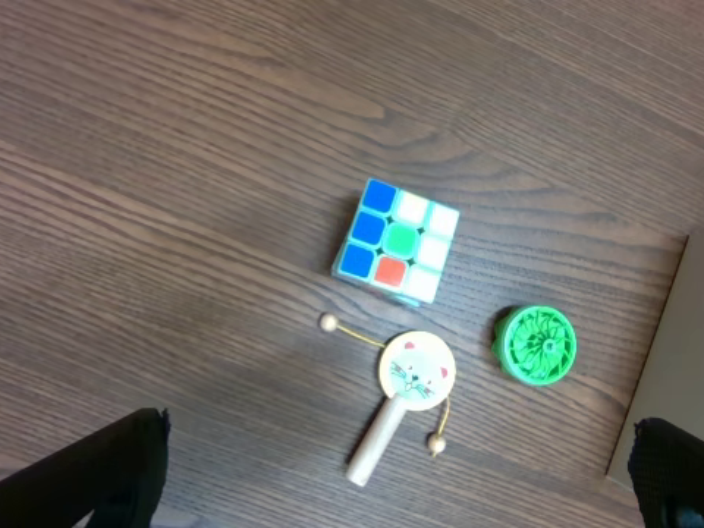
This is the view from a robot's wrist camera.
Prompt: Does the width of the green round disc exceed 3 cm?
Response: yes

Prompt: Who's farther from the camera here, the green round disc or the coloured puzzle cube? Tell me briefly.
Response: The more distant is the green round disc.

